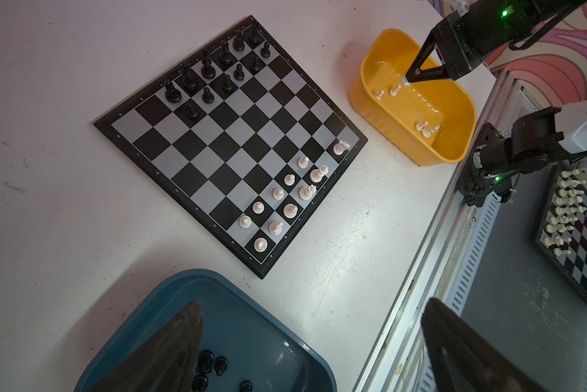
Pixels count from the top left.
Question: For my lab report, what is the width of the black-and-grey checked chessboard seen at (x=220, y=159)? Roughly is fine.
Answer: 28 cm.

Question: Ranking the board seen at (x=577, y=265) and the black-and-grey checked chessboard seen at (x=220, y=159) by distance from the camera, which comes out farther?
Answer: The board.

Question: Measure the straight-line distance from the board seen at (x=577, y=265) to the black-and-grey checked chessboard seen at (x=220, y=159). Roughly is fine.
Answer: 79 cm.

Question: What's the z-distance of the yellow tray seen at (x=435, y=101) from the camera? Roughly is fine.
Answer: 49 cm.

